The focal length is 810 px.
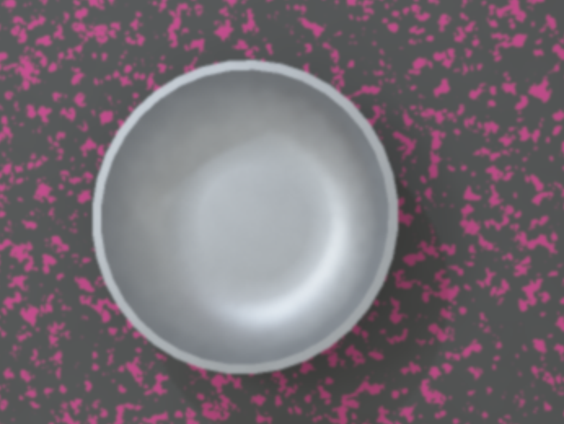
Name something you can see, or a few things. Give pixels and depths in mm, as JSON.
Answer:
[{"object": "bowl", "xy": [245, 217], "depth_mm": 291}]

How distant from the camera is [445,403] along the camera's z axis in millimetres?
277

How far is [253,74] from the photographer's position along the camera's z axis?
277 millimetres

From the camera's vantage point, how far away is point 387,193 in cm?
26.3

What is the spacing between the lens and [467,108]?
0.28 meters

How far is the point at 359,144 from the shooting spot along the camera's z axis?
0.894 ft
